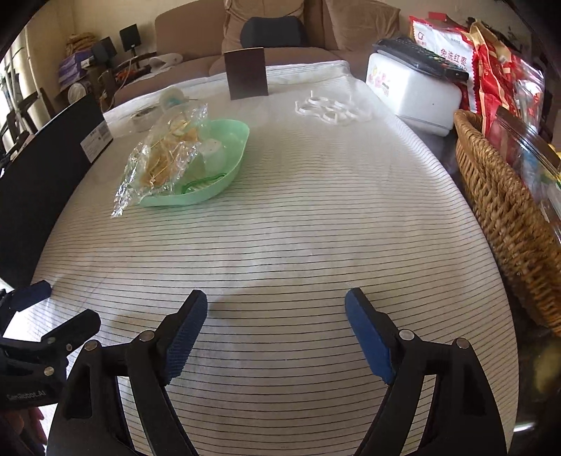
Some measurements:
The spot at pixel (x=351, y=279) and the spot at pixel (x=274, y=158): how much farther off is the second one? Roughly is fine. 8 cm
The spot at pixel (x=196, y=285) and the spot at pixel (x=276, y=118): how much farther off is the second one? Roughly is fine. 13 cm
The spot at pixel (x=413, y=358) and the spot at pixel (x=225, y=278): how much farther off is the second one? Roughly is fine. 8 cm
For this image, determine the depth of the spot at pixel (x=323, y=220). Roughly is fine. 16 cm
Please give distance of the spot at pixel (x=351, y=279) from the spot at pixel (x=276, y=118). Roughly is fine. 23 cm
Estimate the real-world distance between the spot at pixel (x=225, y=278) and the spot at pixel (x=323, y=220). Roughly is fine. 8 cm
how far between the spot at pixel (x=413, y=358) and the spot at pixel (x=274, y=158)
Roughly is fine. 20 cm
